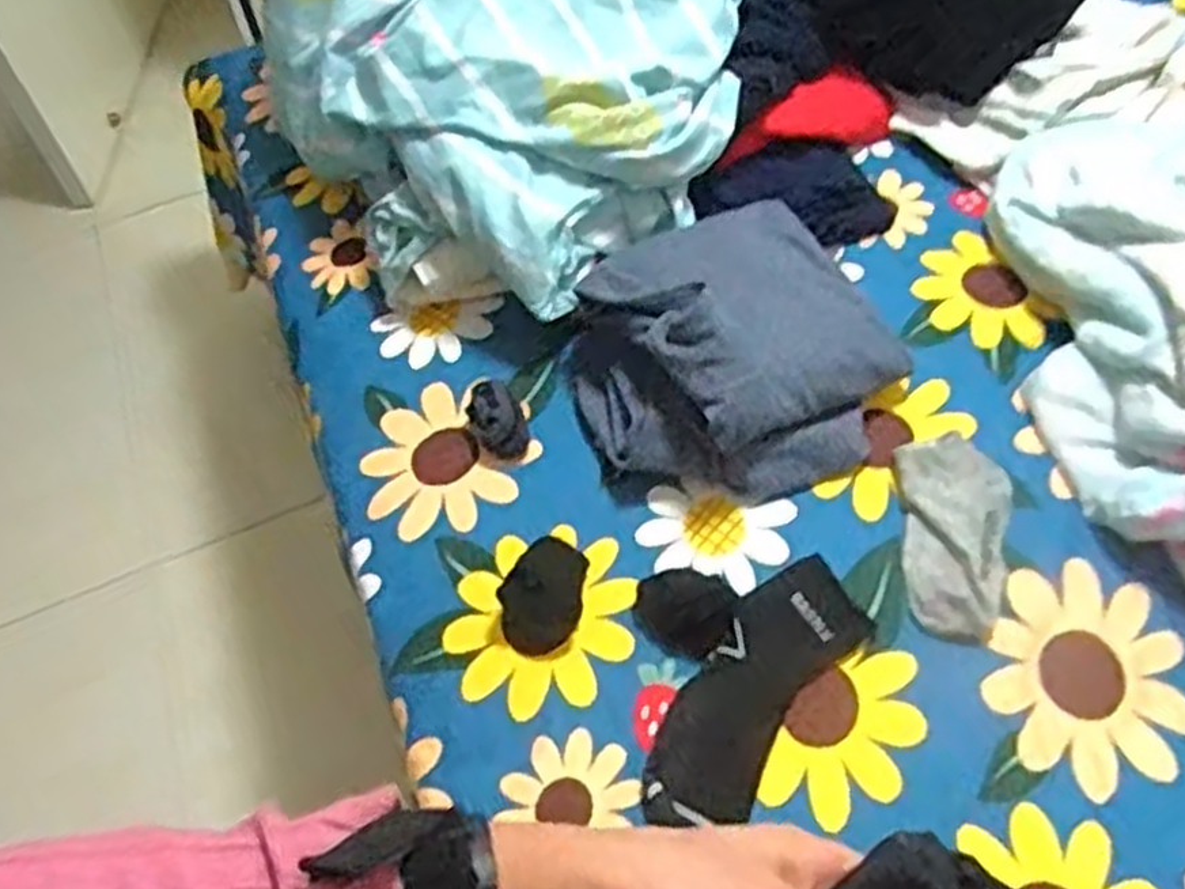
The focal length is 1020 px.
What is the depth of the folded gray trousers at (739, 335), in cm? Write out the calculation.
Edges: (566, 358), (911, 358)
Physical span ~ 30.7 cm
Span in pixels = 911 - 566 = 345 px
Distance = focal length * physical span / span in pixels = 1020 * 30.7 / 345 = 90.8 cm
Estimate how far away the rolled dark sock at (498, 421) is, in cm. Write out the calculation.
Edges: (480, 381), (513, 463)
Physical span ~ 8.0 cm
Span in pixels = sqrt((513 - 480)**2 + (463 - 381)**2) = 88 px
Distance = focal length * physical span / span in pixels = 1020 * 8.0 / 88 = 92.7 cm
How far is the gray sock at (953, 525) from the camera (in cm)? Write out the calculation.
Edges: (949, 434), (966, 642)
Physical span ~ 16.9 cm
Span in pixels = sqrt((966 - 949)**2 + (642 - 434)**2) = 209 px
Distance = focal length * physical span / span in pixels = 1020 * 16.9 / 209 = 82.5 cm
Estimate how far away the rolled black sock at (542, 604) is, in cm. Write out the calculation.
Edges: (543, 536), (542, 657)
Physical span ~ 9.7 cm
Span in pixels = sqrt((543 - 542)**2 + (657 - 536)**2) = 121 px
Distance = focal length * physical span / span in pixels = 1020 * 9.7 / 121 = 81.8 cm
